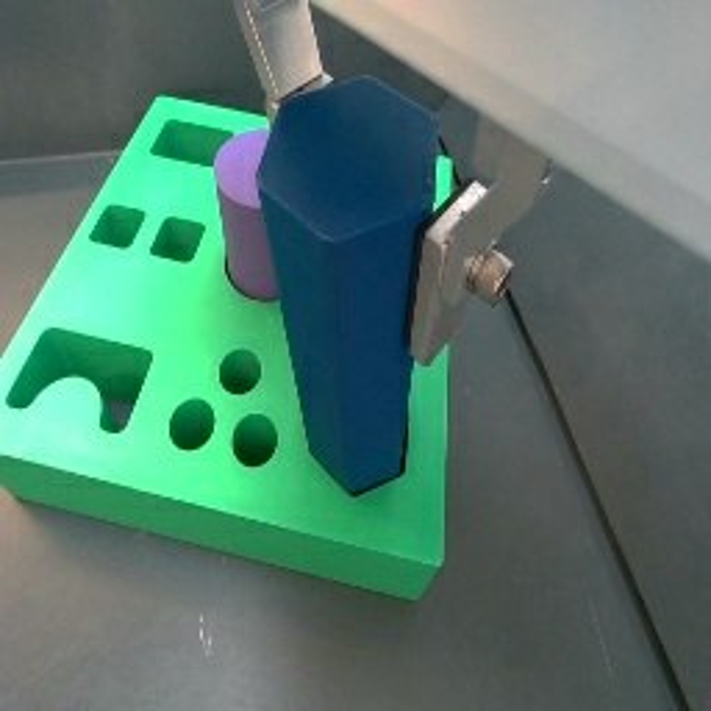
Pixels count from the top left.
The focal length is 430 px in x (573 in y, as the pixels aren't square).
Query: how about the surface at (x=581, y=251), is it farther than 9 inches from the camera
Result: Yes
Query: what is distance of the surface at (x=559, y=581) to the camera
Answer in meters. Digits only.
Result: 0.241
